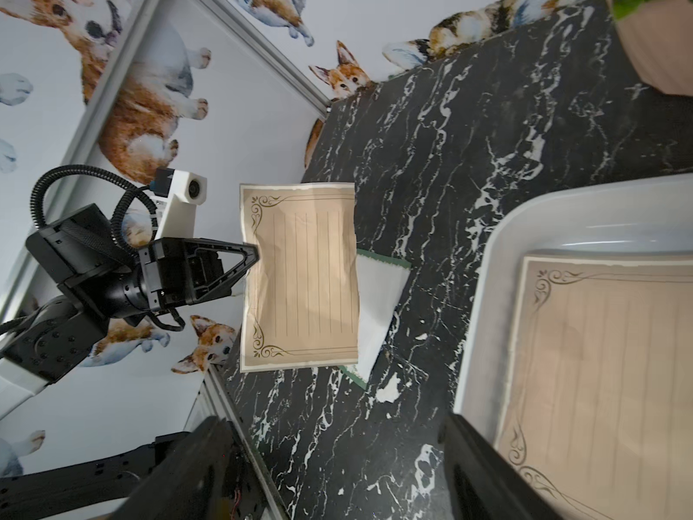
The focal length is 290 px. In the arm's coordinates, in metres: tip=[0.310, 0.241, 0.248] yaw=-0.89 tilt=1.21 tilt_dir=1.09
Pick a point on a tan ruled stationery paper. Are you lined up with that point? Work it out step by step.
Tan ruled stationery paper: at (633, 373)
Going straight down, the gripper lands at: (542, 450)
Error right in the picture ~ 0.069 m
Error up in the picture ~ 0.042 m
Picture right, in the arm's axes = (cos(yaw), sin(yaw)) = (cos(-0.89), sin(-0.89)) = (0.629, -0.777)
Picture up, in the arm's axes = (-sin(yaw), cos(yaw)) = (0.777, 0.629)
Move = error right * picture right + error up * picture up = 0.069 * (0.629, -0.777) + 0.042 * (0.777, 0.629) = (0.076, -0.027) m
New position = tip + move = (0.310, 0.241) + (0.076, -0.027) = (0.386, 0.214) m
Distance to move = sqrt(0.076**2 + (-0.027)**2) = 0.081 m
Lined up (within 0.02 m)? 0.081 >= 0.02, so no
